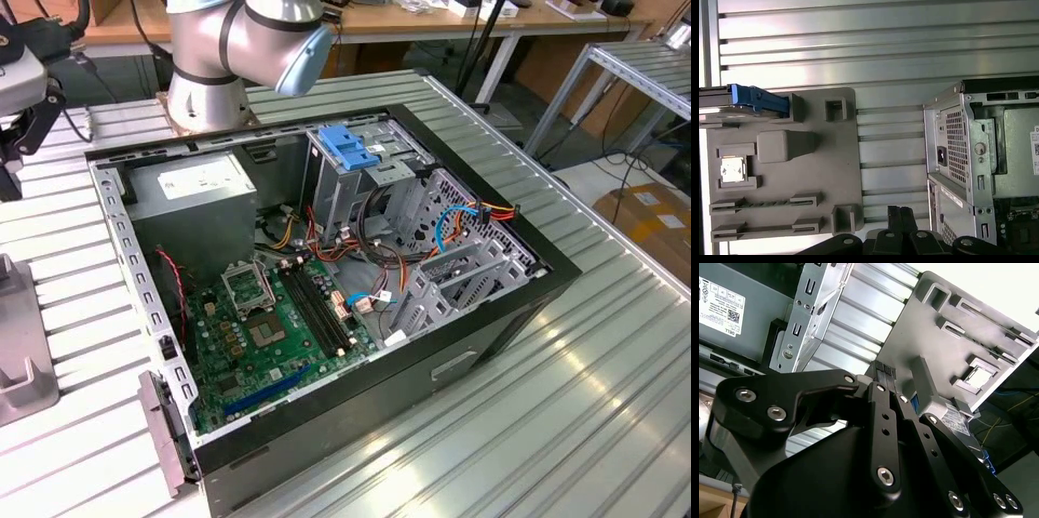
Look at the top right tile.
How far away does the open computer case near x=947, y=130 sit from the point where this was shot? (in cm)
30cm.

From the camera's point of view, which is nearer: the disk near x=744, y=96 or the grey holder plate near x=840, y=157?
The disk.

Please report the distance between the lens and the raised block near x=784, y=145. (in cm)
23cm.

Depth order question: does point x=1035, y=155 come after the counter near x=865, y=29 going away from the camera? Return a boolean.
False

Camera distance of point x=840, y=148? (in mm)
366mm.

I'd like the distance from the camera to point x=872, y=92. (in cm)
37cm.

